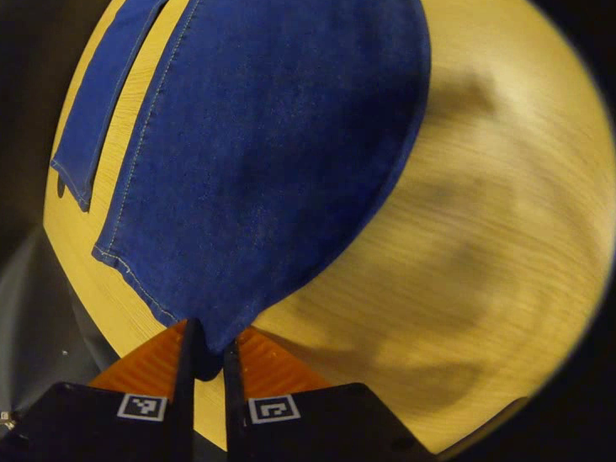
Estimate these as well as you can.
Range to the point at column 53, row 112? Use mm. It's about 271 millimeters away.
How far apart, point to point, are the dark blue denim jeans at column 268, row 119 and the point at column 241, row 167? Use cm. ~3 centimeters
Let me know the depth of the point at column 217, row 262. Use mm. Maybe 130 millimeters.
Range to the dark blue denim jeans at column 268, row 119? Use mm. Depth: 110 millimeters.
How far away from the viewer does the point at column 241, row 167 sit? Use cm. Depth: 12 centimeters.
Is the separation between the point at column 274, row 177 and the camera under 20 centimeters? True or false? True
